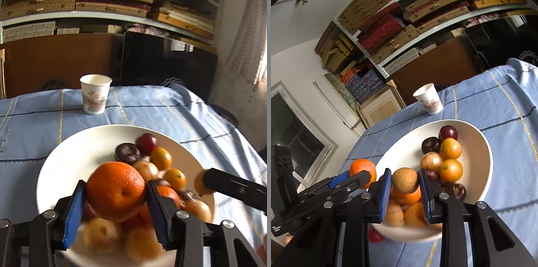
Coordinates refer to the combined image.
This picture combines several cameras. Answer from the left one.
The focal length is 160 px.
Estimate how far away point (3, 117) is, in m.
0.340
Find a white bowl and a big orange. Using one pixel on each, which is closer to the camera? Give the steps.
White bowl: at (66, 171), depth ≈ 23.1 cm
Big orange: at (116, 190), depth ≈ 10.3 cm
Compare the depths: 10.3 < 23.1
Closer to the camera: big orange
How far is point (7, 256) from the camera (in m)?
0.044
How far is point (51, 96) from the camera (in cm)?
42.9
